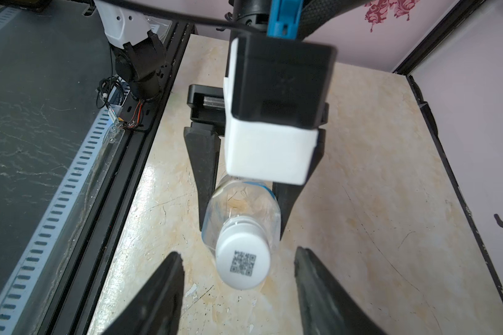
If the jaws kept going straight ahead, would they pass within 2 centimetres of the white cap near (243, 254)?

Yes

how far in front of the tool tip is the white cap near (243, 254), along the approach

Around 1 centimetre

